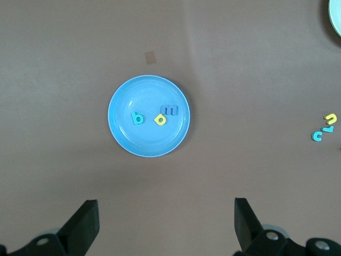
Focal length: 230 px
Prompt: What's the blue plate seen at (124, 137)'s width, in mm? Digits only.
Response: 199

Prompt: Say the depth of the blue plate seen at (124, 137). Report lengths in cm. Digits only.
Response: 56.9

